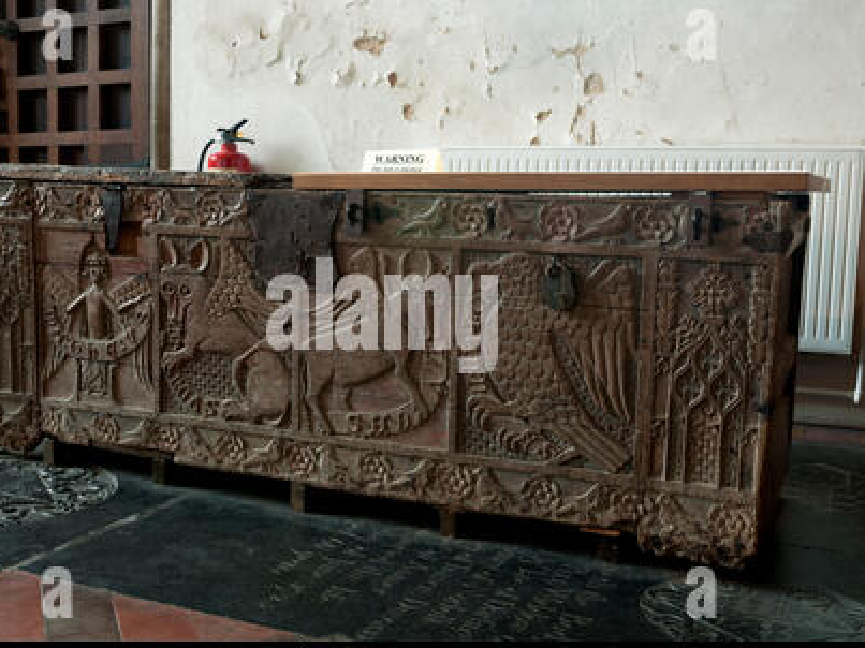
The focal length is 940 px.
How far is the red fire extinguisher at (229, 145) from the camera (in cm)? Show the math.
Opposite edges: (197, 166), (252, 166)
Actual size ≈ 29.8 cm
Size in pixels = 252 − 197 = 55 px
Depth = focal length × actual size / size in pixels = 940 × 29.8 / 55 = 509.3 cm
